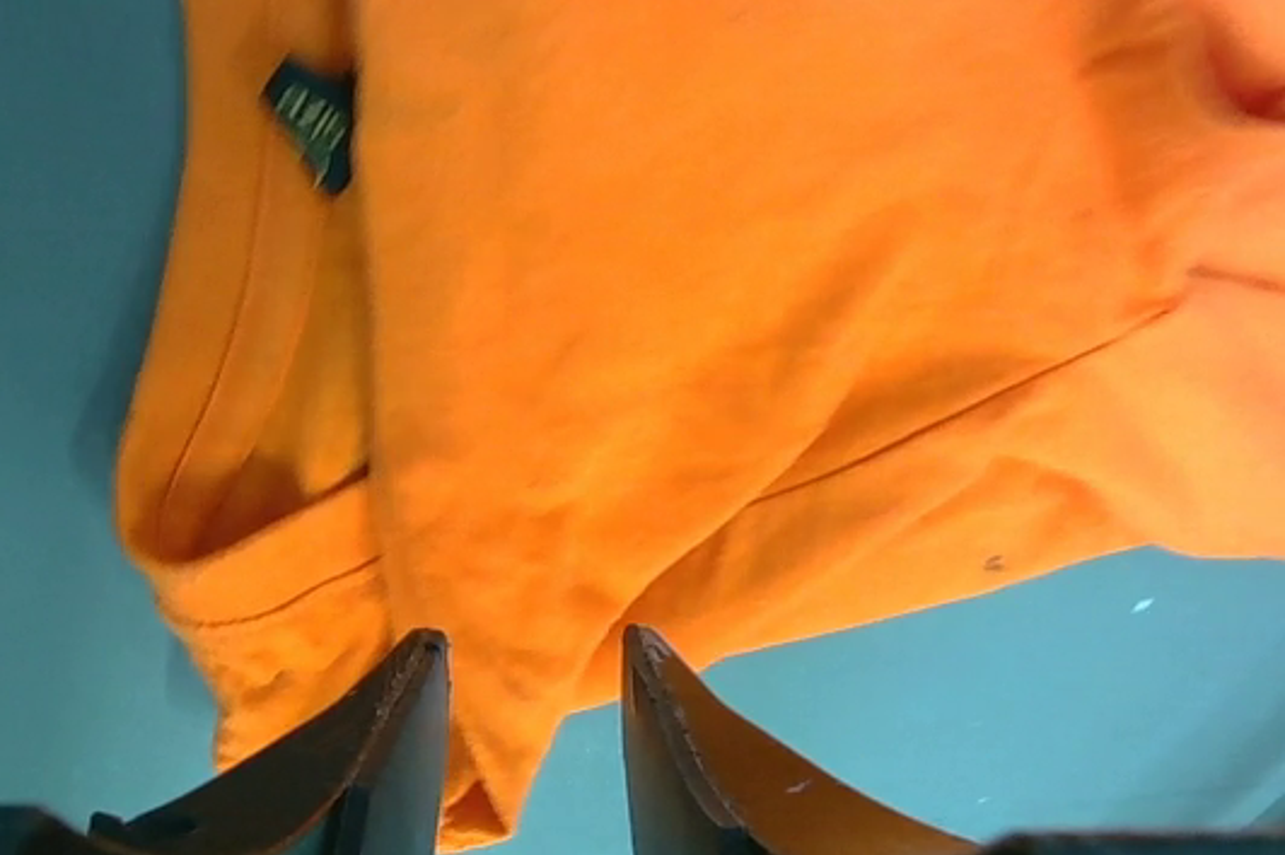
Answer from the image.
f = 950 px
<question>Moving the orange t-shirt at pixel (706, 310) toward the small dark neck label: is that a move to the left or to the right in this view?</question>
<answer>left</answer>
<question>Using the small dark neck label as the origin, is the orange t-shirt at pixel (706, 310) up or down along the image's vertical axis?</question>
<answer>down</answer>
